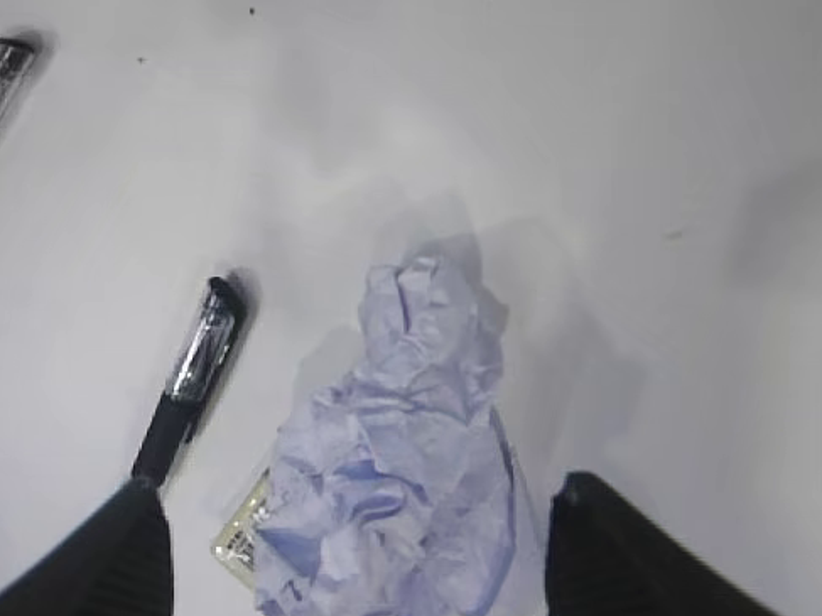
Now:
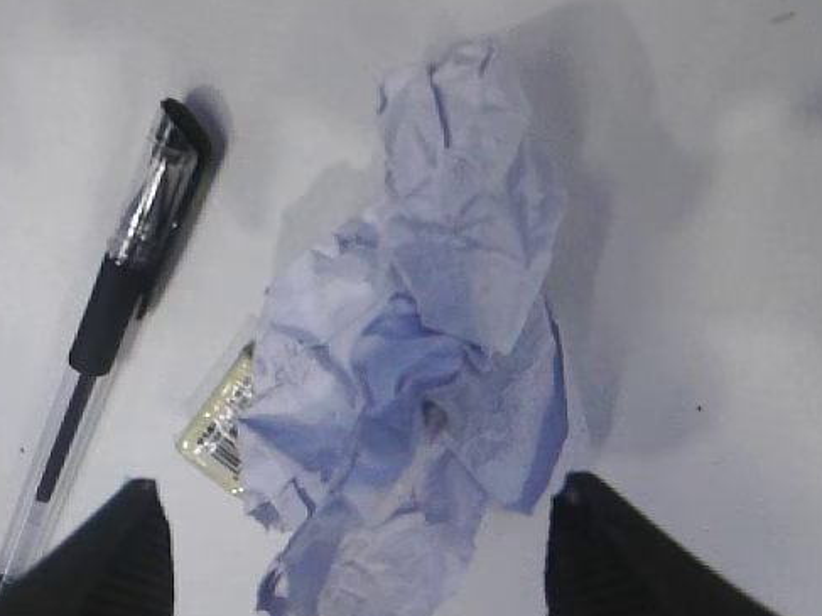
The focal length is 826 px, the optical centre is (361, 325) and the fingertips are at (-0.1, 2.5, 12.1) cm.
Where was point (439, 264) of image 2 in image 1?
[390, 422]
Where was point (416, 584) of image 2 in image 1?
out of view
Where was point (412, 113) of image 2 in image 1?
[382, 305]
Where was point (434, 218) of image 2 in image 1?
[390, 387]
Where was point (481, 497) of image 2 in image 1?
[442, 606]
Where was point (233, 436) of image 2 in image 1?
[254, 542]
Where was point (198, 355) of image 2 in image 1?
[231, 473]
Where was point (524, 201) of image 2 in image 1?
[468, 372]
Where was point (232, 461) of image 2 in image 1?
[252, 564]
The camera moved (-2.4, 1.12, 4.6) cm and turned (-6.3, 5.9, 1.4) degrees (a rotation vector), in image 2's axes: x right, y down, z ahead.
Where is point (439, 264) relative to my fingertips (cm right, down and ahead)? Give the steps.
Same point in image 1: (390, 422)
Lens distortion: small
With the camera's turn undone = (390, 422) rotated by (6.3, -5.9, -1.4) degrees = (306, 331)
Shift in x = 306 − 439 = -133 px
Pixels from centre = 306 − 361 = -55 px
Depth = (focal length × move right − pixels from centre × move ahead) / shift = (826 × (-2.4) − (-55) × 4.6) / (-133) = (-1982.4 − (-253)) / (-133) = -1729.4 / (-133) = 13.0 cm
Right of the camera = (x − centre x) × depth / focal length = (439 − 361) × 13.0 / 826 = 1.2 cm
Down from the camera = (y − centre y) × depth / focal length = (264 − 325) × 13.0 / 826 = -1.0 cm
Offset = (right, down, depth) − fingertips = (1.2, -1.0, 13.0) − (-0.1, 2.5, 12.1) = (1.3, -3.5, 0.9) cm
Between the fingers? no
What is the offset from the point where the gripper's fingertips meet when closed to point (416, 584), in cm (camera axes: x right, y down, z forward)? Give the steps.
Same point in image 1: out of view, so can't triangulate
Estimated depth ≈ 16.5 cm
Right of the camera = (x − centre x) × depth / focal length = (416 − 361) × 16.5 / 826 = 1.1 cm
Down from the camera = (y − centre y) × depth / focal length = (584 − 325) × 16.5 / 826 = 5.2 cm
Offset = (right, down, depth) − fingertips = (1.1, 5.2, 16.5) − (-0.1, 2.5, 12.1) = (1.2, 2.7, 4.4) cm
Between the fingers? no
